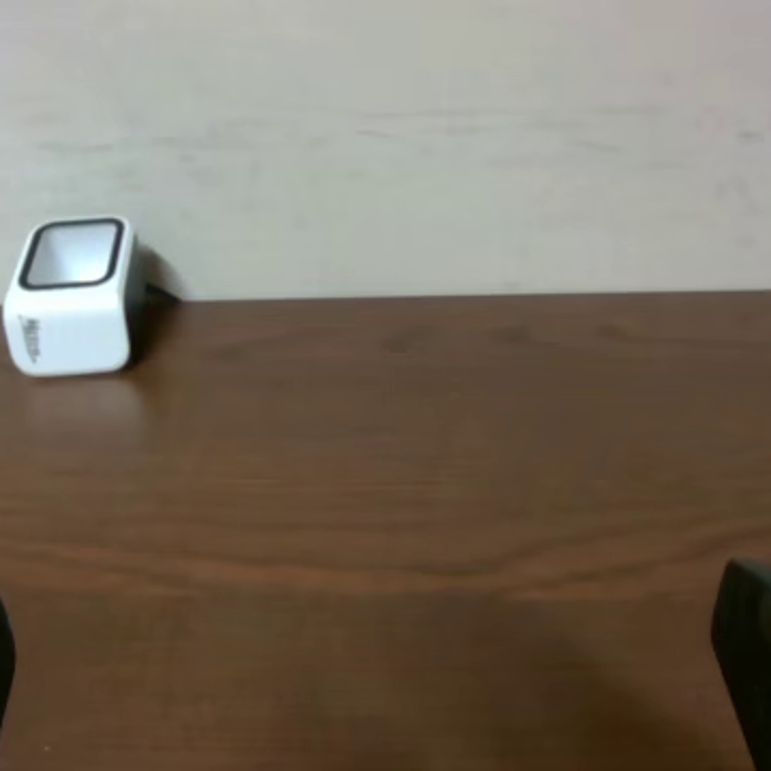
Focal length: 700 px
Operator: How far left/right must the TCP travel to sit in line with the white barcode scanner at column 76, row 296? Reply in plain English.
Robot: The horizontal offset in the image from the tool tip to the white barcode scanner at column 76, row 296 is 7.5 in to the left.
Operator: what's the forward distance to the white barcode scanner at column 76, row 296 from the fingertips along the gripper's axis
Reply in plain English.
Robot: Moving straight along its axis, the tool tip reaches the level of the white barcode scanner at column 76, row 296 after 15.4 in.
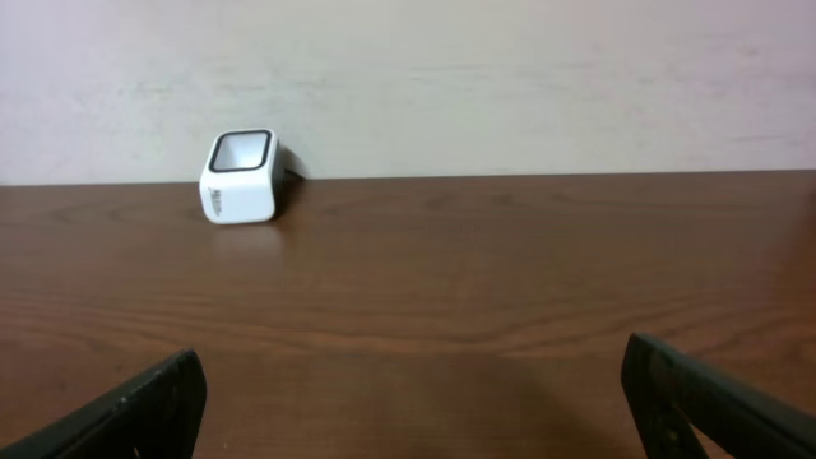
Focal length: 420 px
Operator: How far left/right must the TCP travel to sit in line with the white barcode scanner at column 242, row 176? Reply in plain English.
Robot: The horizontal offset in the image from the tool tip to the white barcode scanner at column 242, row 176 is 7.5 in to the left.
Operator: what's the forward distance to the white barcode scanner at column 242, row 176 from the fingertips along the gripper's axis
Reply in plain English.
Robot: Moving straight along its axis, the tool tip reaches the level of the white barcode scanner at column 242, row 176 after 15.4 in.
